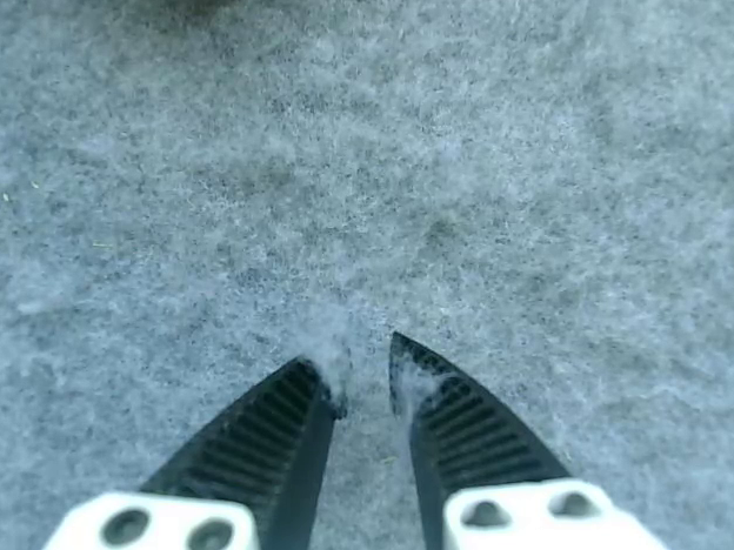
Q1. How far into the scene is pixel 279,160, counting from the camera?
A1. Around 13.8 centimeters.

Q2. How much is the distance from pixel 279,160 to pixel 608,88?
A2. Around 8.6 centimeters.

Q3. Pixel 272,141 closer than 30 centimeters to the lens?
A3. Yes.

